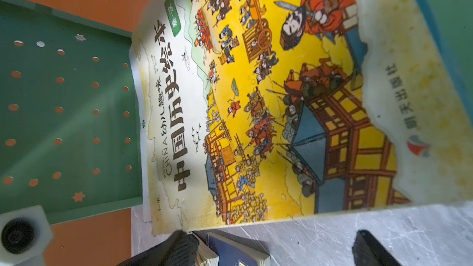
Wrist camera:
Q1. what's the side-to-side gap from the fingers to the picture book @ 307,110
Report lengths in inches. Answer in JSON. Positive means right.
A1. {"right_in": 0.7}

Q2. In gripper-forward terms, how far away is the picture book @ 307,110 from the tips, in inches? Answer in JSON.
A2. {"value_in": 1.5}

Q3. How far above or below the gripper's pointing line does the picture book @ 307,110 sit in the in-hand camera, in inches? Answer in JSON. Use signs: + is up.
A3. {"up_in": 1.6}

